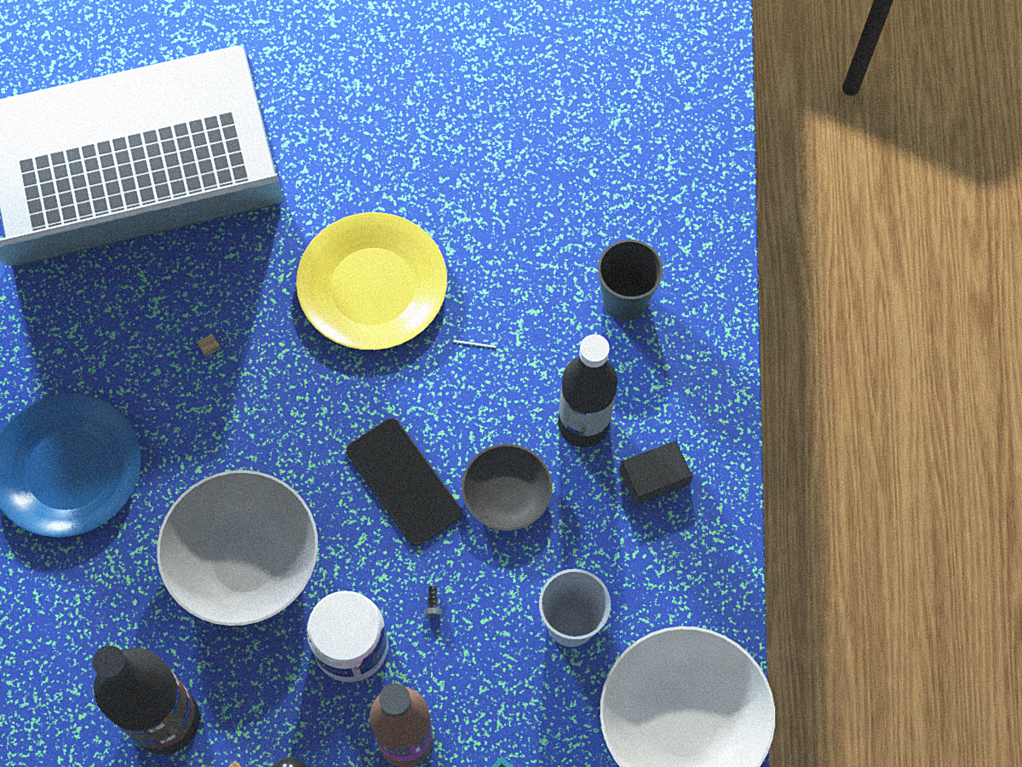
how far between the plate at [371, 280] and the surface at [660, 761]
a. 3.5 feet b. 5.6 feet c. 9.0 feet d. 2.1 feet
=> d
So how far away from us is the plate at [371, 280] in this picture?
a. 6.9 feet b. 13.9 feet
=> a
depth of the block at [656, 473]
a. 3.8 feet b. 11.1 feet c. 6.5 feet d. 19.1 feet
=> c
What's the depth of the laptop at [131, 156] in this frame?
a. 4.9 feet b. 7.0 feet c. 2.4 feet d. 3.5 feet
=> b
